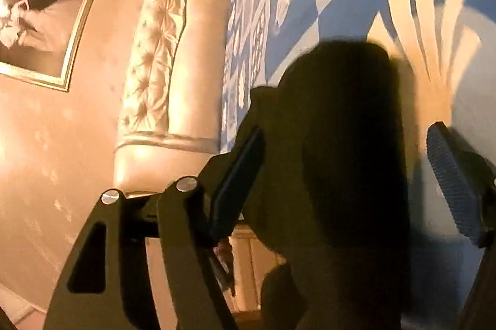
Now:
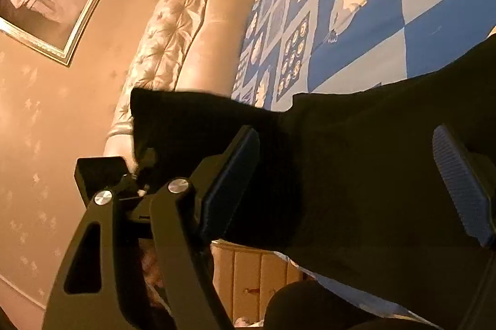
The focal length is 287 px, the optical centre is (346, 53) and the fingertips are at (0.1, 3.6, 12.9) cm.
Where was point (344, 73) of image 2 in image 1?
[284, 65]
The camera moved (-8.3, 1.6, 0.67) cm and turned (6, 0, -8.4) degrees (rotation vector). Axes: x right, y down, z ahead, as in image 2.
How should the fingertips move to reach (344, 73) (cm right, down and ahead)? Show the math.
Same point in image 1: (284, 65)
Lens distortion: small
With the camera's turn undone = (284, 65) rotated by (-6, 0, 8.4) degrees = (280, 86)
Disparity in x = 280 - 344 = -64 px
Pixels from centre = 280 - 346 = -66 px
Depth = (focal length · move right - pixels from centre · move ahead) / disparity = (287 · (-8.3) - (-66) · 0.67) / (-64) = (-2382.1 - (-44.22)) / (-64) = -2337.88 / (-64) = 36.5 cm
Right of the camera = (x - centre x) · depth / focal length = (344 - 346) · 36.5 / 287 = -0.3 cm
Down from the camera = (y - centre y) · depth / focal length = (73 - 53) · 36.5 / 287 = 2.5 cm
From the fingertips = (right, down, depth) - fingertips = (-0.3, 2.5, 36.5) - (0.1, 3.6, 12.9) = (-0.4, -1.1, 23.6) cm
Between the fingers? no
